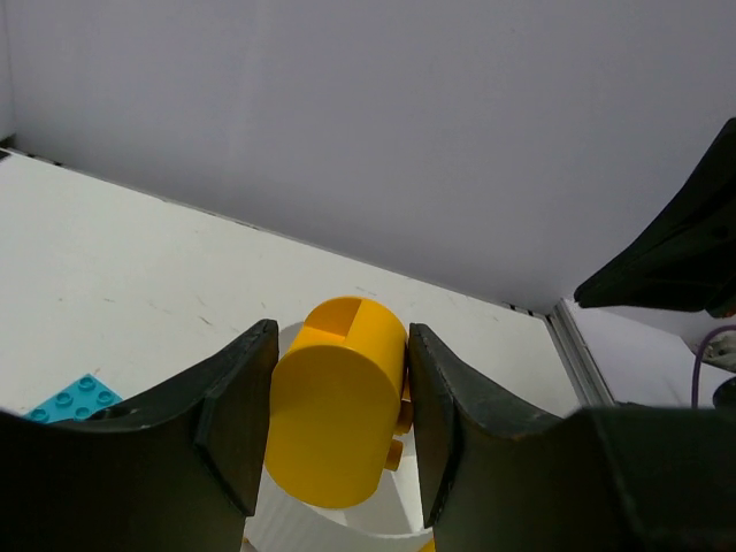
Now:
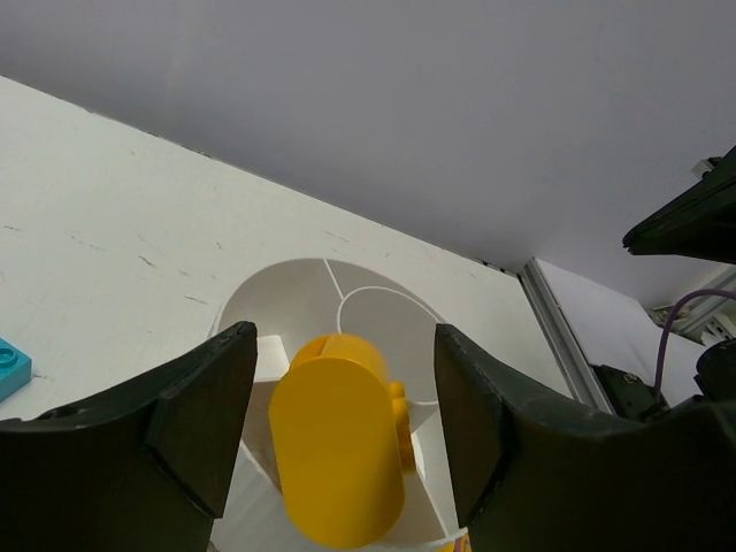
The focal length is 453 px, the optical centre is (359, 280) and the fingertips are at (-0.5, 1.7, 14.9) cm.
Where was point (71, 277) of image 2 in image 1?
[150, 336]
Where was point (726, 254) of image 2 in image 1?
[682, 304]
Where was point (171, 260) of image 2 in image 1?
[224, 319]
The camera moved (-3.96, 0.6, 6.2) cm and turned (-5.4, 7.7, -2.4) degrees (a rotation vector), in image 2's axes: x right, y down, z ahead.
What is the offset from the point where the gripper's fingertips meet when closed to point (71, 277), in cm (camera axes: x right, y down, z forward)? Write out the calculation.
In image 1: (150, 336)
Lens distortion: small
With the camera's turn undone = (150, 336) rotated by (5.4, -7.7, 2.4) degrees = (71, 285)
Disparity in y = 285 − 277 = 8 px, too small to triangulate
Estimated depth ≈ 27.7 cm
Right of the camera ≈ -17.8 cm
Down from the camera ≈ -0.2 cm
From the fingertips = (right, down, depth) − fingertips = (-17.8, -0.2, 27.7) − (-0.5, 1.7, 14.9) = (-17.3, -1.9, 12.8) cm
If I closed now, would that point be between the fingertips? no
